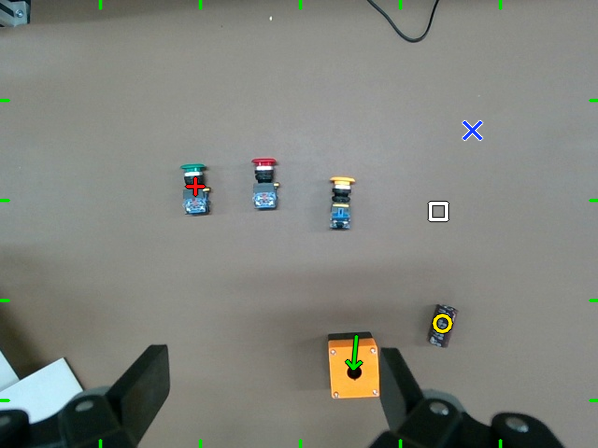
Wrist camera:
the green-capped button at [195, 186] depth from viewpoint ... 0.57 m
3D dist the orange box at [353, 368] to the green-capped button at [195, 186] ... 0.37 m
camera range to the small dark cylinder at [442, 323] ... 0.56 m
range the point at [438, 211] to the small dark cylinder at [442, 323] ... 0.18 m
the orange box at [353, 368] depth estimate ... 0.54 m
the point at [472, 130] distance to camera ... 0.57 m
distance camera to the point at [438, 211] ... 0.58 m
